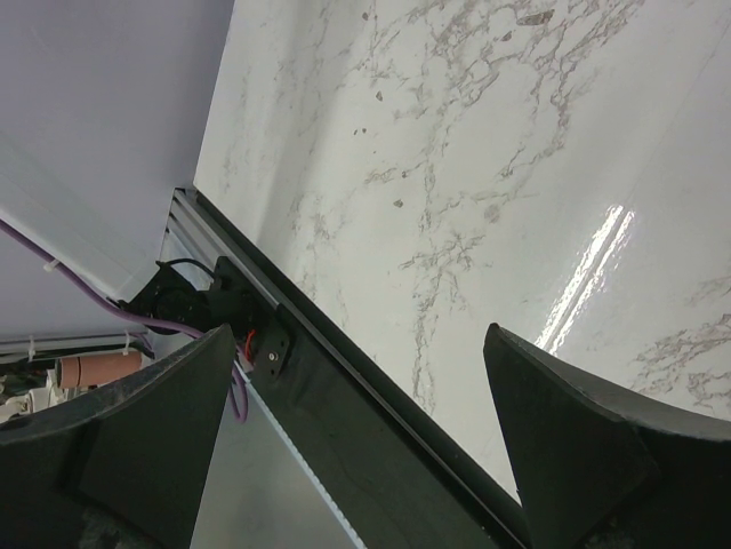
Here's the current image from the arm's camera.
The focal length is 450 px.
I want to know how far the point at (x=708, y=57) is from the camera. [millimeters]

Around 235 millimeters.

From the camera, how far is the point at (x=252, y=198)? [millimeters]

Around 570 millimeters.

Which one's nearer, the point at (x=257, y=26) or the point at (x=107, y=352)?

The point at (x=257, y=26).

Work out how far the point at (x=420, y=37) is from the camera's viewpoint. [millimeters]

Around 375 millimeters.

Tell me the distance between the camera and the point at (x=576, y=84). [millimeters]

Around 283 millimeters.

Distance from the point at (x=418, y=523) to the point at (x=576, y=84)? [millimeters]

Around 348 millimeters.

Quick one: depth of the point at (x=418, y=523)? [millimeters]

Around 365 millimeters.

